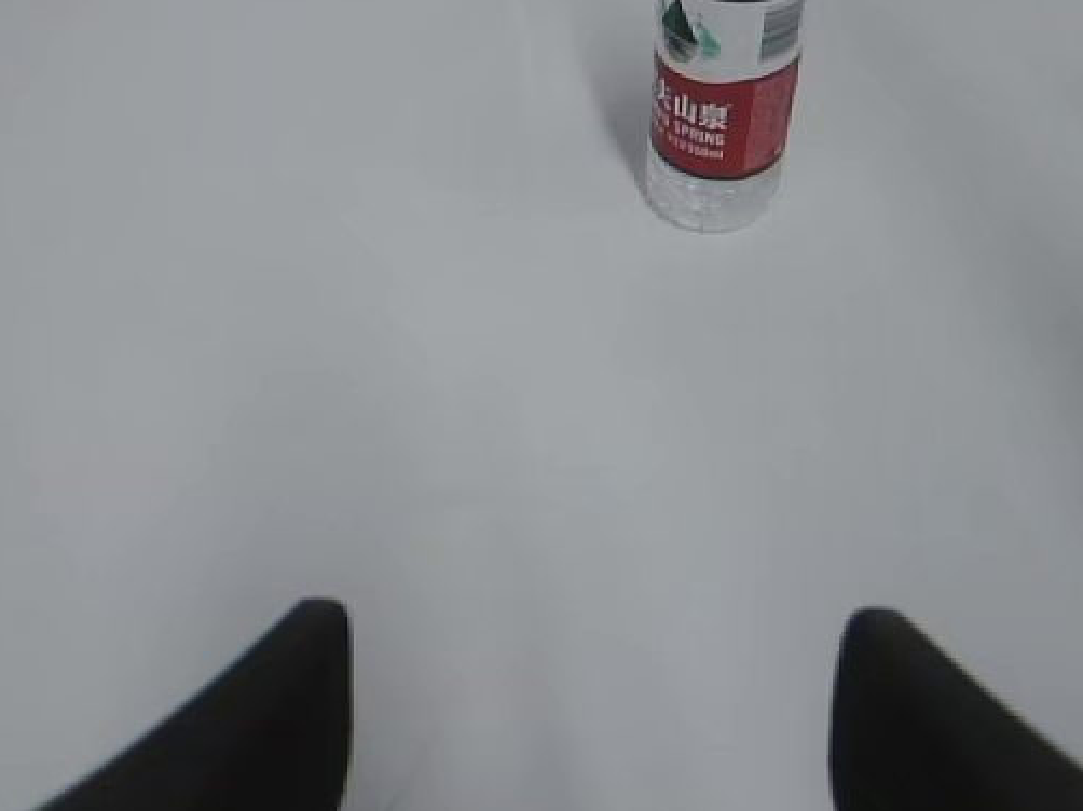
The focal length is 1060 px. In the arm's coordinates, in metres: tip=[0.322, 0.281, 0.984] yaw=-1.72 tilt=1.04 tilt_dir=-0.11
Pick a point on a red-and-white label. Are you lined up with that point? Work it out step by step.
Red-and-white label: pixel (723, 52)
Going straight down, the gripper lands: below the picture
Gap right in the picture ~ 0.041 m
Gap up in the picture ~ 0.304 m
Picture right, in the arm's axes = (cos(yaw), sin(yaw)) = (cos(-1.72), sin(-1.72)) = (-0.149, -0.989)
Picture up, in the arm's axes = (-sin(yaw), cos(yaw)) = (0.989, -0.149)
Move = gap right * picture right + gap up * picture up = 0.041 * (-0.149, -0.989) + 0.304 * (0.989, -0.149) = (0.295, -0.086) m
New position = tip + move = (0.322, 0.281) + (0.295, -0.086) = (0.617, 0.195) m
Distance to move = sqrt(0.295**2 + (-0.086)**2) = 0.307 m
Lined up (within 0.02 m)? 0.307 >= 0.02, so no
